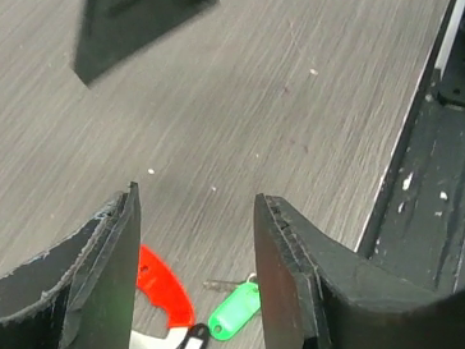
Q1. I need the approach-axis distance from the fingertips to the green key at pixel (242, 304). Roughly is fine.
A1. 6 centimeters ahead.

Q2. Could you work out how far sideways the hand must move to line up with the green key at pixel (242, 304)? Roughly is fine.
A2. 3 centimeters to the right.

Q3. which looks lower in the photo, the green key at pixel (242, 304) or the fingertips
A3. The green key at pixel (242, 304) is lower in the photo.

